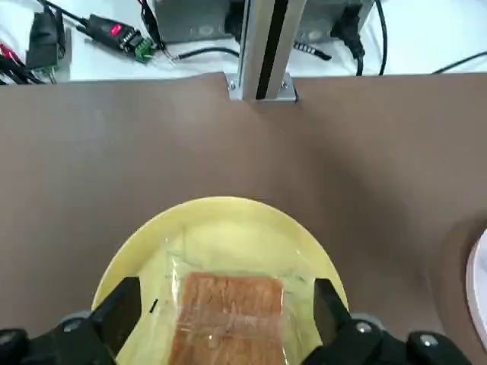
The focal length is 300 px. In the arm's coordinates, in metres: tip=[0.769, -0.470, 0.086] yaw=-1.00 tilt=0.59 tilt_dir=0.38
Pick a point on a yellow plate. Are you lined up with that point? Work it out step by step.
Yellow plate: at (232, 233)
Where the gripper would land: (223, 295)
Offset right in the image ≈ 0.006 m
Offset up in the image ≈ 0.051 m
Image right, in the arm's axes = (cos(yaw), sin(yaw)) = (cos(-1.00), sin(-1.00)) = (0.540, -0.841)
Image up, in the arm's axes = (-sin(yaw), cos(yaw)) = (0.841, 0.540)
Move = offset right · image right + offset up · image up = 0.006 · (0.540, -0.841) + 0.051 · (0.841, 0.540) = (0.046, 0.022) m
New position = tip + move = (0.769, -0.470) + (0.046, 0.022) = (0.815, -0.448) m
Distance to move = √(0.046² + 0.022²) = 0.051 m
Lined up (within 0.02 m)? 0.051 ≥ 0.02, so no
